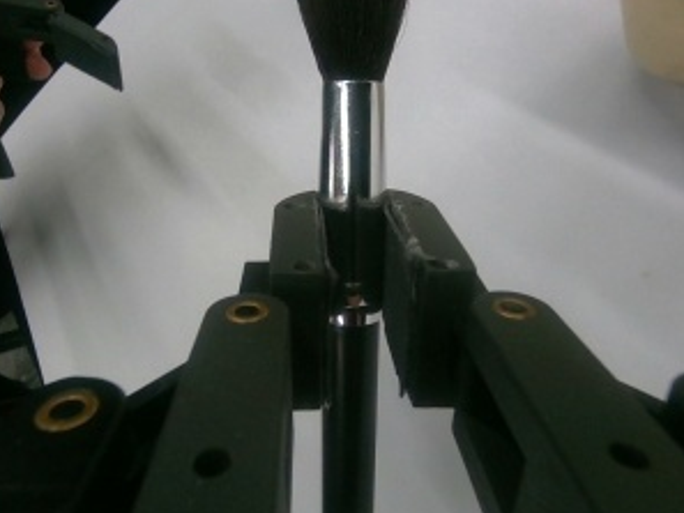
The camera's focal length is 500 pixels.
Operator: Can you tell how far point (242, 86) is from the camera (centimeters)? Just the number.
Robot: 30.5
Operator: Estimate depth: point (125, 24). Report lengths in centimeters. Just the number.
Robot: 42.8
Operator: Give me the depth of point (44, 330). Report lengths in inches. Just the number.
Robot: 11.9
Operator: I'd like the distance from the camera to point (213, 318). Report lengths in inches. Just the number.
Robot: 2.8
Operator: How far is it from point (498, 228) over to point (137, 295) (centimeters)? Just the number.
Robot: 19.5
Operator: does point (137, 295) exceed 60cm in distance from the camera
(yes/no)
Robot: No
